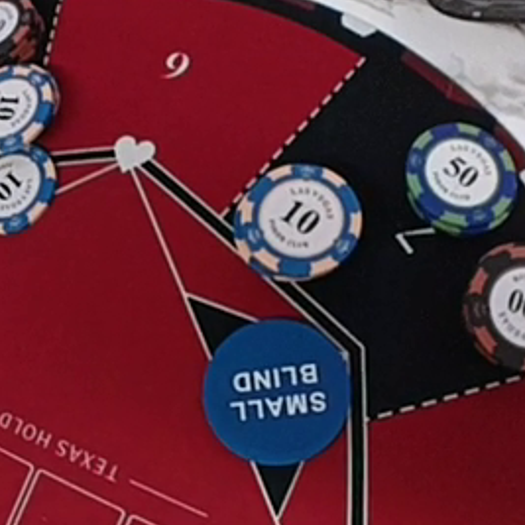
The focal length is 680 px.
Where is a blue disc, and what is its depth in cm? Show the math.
Location: (278, 380)
Edge pixels: (205, 393), (349, 393)
Apparent size = 349 − 205 = 144 px
Actual size ≈ 4.7 cm
Depth = focal length × actual size / apparent size = 680 × 4.7 / 144 = 22.2 cm
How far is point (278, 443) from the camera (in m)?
0.21
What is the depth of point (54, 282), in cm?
25.1
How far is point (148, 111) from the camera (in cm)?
26.1
